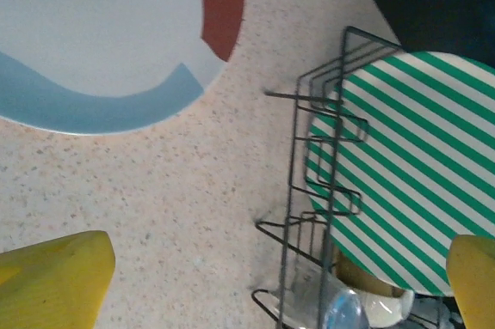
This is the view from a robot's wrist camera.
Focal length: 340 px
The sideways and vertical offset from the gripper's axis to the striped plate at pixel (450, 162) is 17.2 cm to the right and 10.9 cm down.
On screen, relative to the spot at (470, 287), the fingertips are higher.
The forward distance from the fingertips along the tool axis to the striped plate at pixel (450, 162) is 21.7 cm.
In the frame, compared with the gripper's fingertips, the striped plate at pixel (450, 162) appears higher.
